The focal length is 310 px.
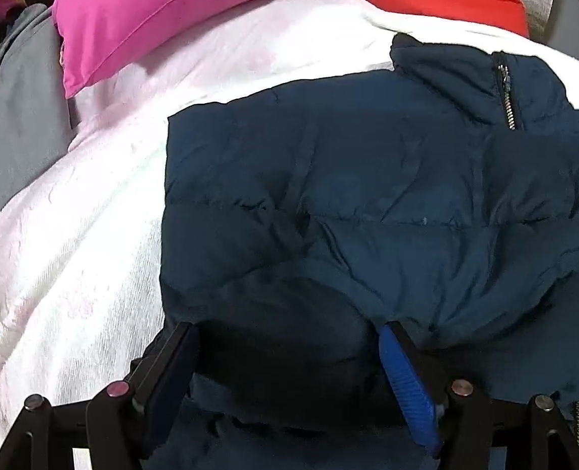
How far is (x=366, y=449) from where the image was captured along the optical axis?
97 mm

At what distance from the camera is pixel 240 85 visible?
31.7 centimetres

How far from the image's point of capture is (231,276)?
0.419 ft

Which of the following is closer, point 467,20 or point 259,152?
point 259,152

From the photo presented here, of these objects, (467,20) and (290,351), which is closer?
(290,351)

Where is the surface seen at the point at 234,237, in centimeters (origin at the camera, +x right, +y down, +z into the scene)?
(-2.4, 0.1, 13.5)

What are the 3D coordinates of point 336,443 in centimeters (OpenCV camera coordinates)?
(1.9, 8.2, 10.1)

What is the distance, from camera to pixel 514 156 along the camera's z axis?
0.417 feet

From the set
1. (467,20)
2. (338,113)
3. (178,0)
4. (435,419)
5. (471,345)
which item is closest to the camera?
(435,419)

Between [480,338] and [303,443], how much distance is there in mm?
83

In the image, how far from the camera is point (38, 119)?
284 millimetres

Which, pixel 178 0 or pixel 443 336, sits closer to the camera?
pixel 443 336

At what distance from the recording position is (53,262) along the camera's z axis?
192mm

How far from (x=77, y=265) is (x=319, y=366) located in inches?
7.27

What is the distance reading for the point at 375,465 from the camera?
9.2 cm

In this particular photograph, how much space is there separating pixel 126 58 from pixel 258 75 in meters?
0.15

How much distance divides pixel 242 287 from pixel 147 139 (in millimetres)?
204

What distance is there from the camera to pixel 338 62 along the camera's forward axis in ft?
1.02

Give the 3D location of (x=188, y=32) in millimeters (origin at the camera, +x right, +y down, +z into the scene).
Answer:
(-123, -249, 306)

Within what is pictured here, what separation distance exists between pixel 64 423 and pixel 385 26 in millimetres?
487

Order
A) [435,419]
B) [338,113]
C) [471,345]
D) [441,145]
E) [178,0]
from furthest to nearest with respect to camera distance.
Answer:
[178,0], [338,113], [441,145], [471,345], [435,419]

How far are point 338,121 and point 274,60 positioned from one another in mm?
200

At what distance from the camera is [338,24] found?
312mm
